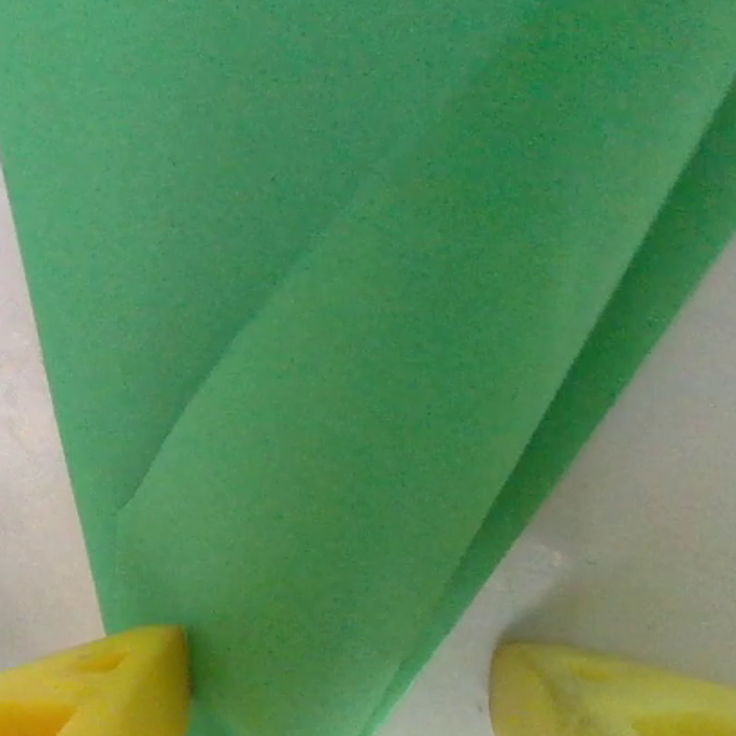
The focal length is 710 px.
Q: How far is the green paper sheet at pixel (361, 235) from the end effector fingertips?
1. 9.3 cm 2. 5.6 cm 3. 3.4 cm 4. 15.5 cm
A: 2
